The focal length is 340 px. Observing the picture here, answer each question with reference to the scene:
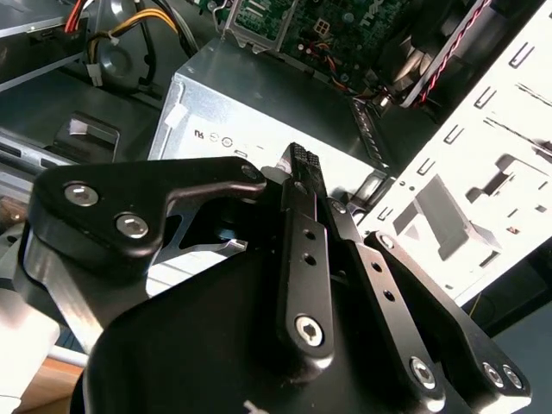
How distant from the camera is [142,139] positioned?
0.294 m

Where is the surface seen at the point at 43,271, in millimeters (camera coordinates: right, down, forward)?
(-52, 15, 76)

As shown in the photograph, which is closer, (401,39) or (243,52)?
(401,39)

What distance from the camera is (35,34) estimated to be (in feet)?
0.783

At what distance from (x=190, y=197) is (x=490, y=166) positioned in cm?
38.6

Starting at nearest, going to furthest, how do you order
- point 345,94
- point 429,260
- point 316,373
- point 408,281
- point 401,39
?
point 316,373, point 408,281, point 401,39, point 345,94, point 429,260

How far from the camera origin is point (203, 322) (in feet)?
0.219

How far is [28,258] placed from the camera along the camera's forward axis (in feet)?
0.253

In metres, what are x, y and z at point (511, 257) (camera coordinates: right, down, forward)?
(0.320, 0.071, 0.458)

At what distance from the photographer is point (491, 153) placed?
0.366 m

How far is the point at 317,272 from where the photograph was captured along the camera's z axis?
84 millimetres

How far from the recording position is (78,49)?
30.0 cm

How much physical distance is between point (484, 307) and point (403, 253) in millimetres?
1969

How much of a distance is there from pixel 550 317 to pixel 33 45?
7.287ft

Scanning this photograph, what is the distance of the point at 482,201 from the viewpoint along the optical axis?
391mm

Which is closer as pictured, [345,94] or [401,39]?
[401,39]

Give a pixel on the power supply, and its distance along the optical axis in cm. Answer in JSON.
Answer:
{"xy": [276, 103], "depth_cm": 21.8}

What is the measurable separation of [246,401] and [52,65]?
314 millimetres
